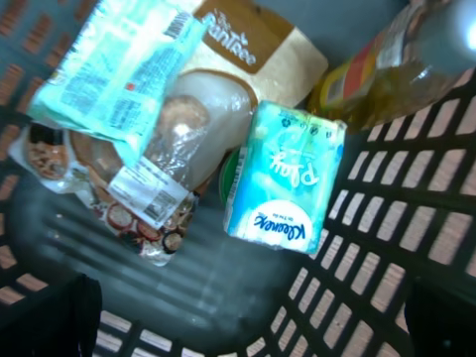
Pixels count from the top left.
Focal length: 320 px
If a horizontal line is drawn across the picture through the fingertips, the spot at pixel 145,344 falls below it.
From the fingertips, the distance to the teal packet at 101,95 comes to 17.5 centimeters.
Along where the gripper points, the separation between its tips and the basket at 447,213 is 6.7 centimeters.
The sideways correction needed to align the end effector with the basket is 10.1 centimeters to the right.
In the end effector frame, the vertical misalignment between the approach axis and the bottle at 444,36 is 6.7 centimeters up.
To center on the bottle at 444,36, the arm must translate right.
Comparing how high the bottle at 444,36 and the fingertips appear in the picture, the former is higher.
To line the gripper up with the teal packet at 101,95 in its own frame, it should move 9.7 centimeters to the left and 2.9 centimeters up.
